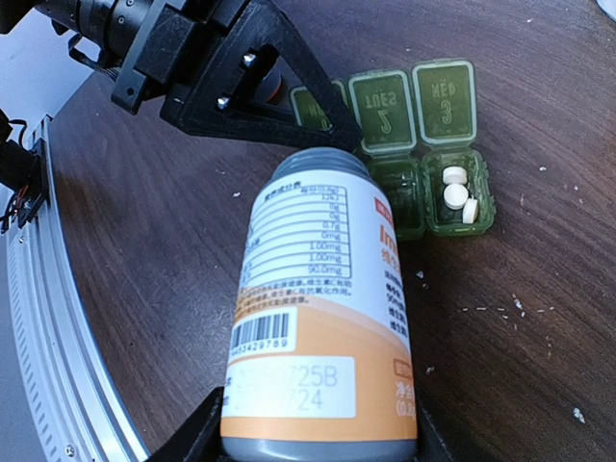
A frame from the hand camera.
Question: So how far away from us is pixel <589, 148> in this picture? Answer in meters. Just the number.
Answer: 0.136

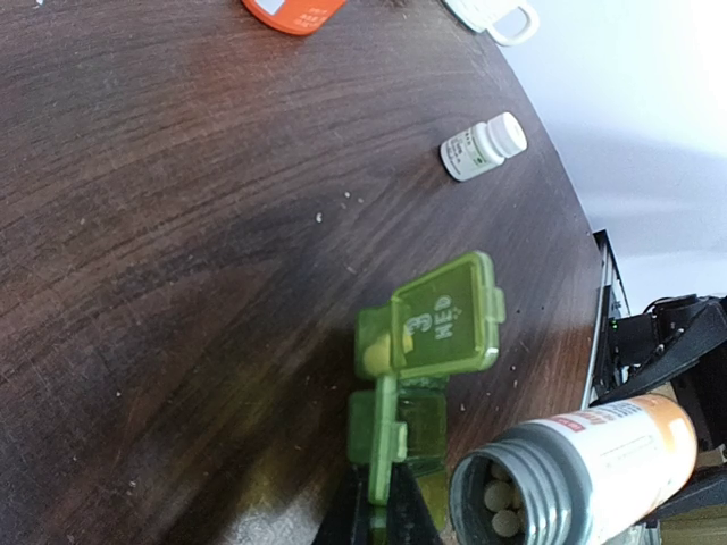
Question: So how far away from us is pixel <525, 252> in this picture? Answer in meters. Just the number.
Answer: 0.294

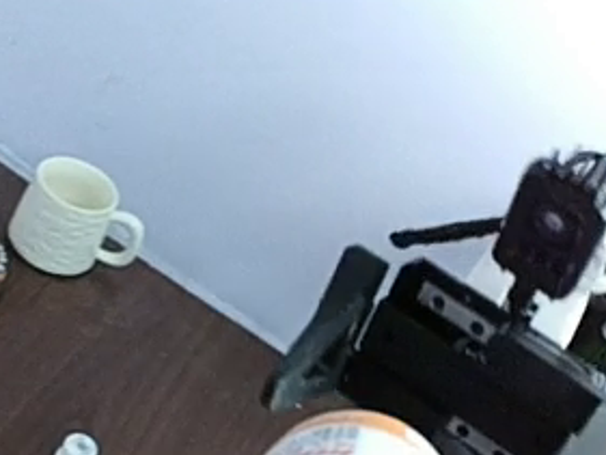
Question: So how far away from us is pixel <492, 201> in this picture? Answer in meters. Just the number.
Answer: 0.767

